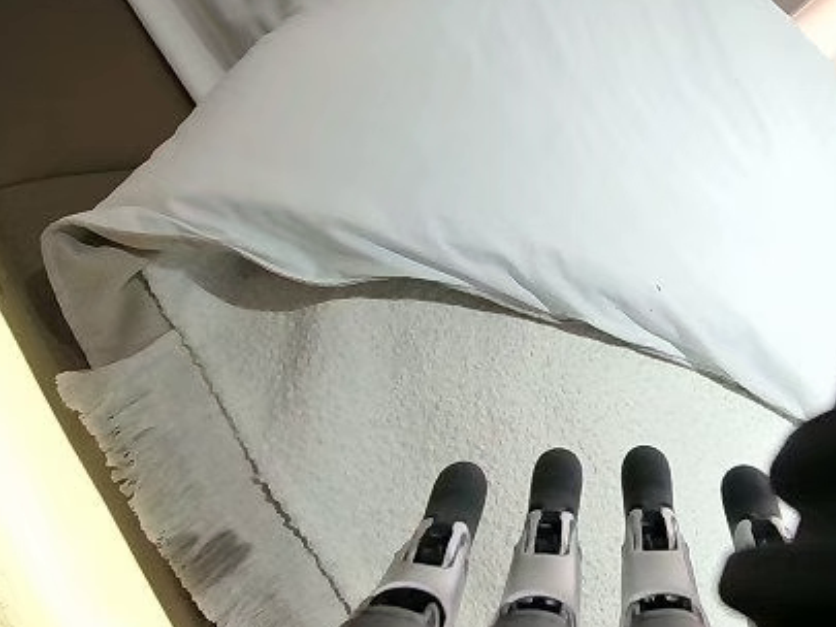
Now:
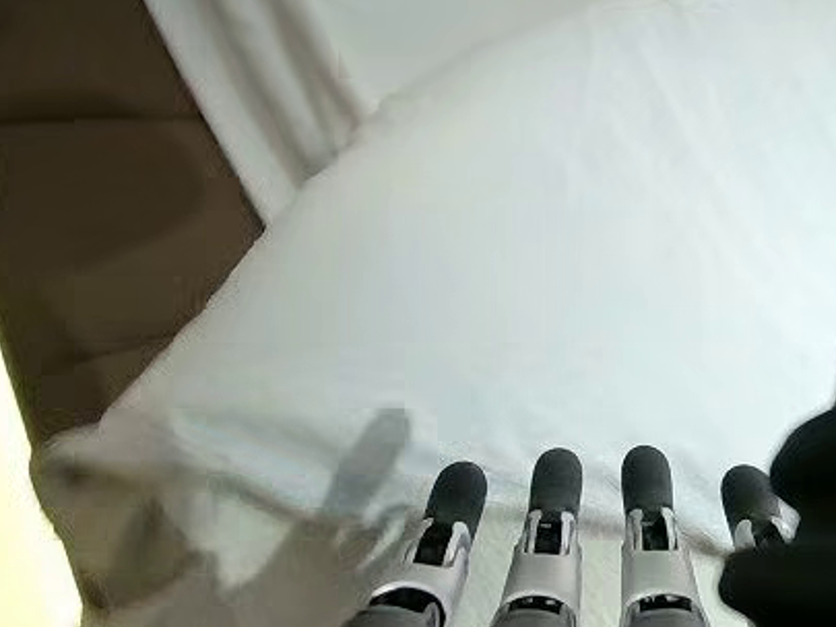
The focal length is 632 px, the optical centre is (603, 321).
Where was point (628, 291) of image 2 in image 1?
[518, 145]
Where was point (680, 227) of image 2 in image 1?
[555, 107]
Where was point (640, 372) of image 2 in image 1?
[527, 198]
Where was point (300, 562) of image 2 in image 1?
[271, 323]
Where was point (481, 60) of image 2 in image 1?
out of view
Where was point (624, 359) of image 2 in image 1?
[516, 189]
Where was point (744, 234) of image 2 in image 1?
[601, 118]
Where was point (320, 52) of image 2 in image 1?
out of view
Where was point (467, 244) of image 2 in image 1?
[397, 97]
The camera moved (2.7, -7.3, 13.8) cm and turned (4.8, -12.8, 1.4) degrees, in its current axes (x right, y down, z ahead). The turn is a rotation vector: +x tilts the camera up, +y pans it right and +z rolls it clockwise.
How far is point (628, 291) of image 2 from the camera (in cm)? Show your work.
In image 1: (518, 145)
Lens distortion: small
Corrected for the turn = (518, 145) rotated by (-4.8, 12.8, -1.4) degrees = (657, 202)
Shift in y = 202 − 291 = -89 px
Pixels from centre = 202 − 321 = -119 px
Depth = (focal length × move down − pixels from centre × move ahead) / shift = (632 × (-7.3) − (-119) × 13.8) / (-89) = (-4613.6 − (-1642.2)) / (-89) = -2971.4 / (-89) = 33.4 cm
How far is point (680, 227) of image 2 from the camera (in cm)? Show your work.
In image 1: (555, 107)
Lens distortion: small
Corrected for the turn = (555, 107) rotated by (-4.8, 12.8, -1.4) degrees = (692, 163)
Shift in y = 163 − 227 = -64 px
Pixels from centre = 163 − 321 = -158 px
Depth = (focal length × move down − pixels from centre × move ahead) / shift = (632 × (-7.3) − (-158) × 13.8) / (-64) = (-4613.6 − (-2180.4)) / (-64) = -2433.2 / (-64) = 38.0 cm
